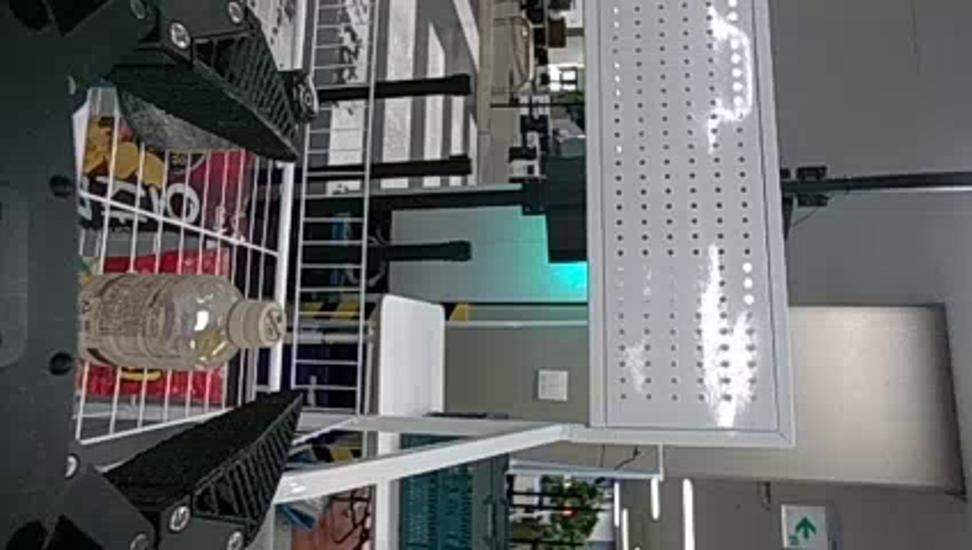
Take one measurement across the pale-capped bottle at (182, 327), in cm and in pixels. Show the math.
Physical span ≈ 5.8 cm
Opposite edges: (182, 276), (182, 370)
Apparent span = 370 − 276 = 94 px
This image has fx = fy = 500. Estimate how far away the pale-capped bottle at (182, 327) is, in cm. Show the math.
Distance = focal length × physical span / apparent span = 500 × 5.8 / 94 = 30.9 cm
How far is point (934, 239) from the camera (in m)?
2.035
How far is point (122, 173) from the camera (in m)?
0.493
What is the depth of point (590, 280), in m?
0.507
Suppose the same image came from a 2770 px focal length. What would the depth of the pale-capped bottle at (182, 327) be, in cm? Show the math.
Distance = focal length × physical span / apparent span = 2770 × 5.8 / 94 = 170.9 cm
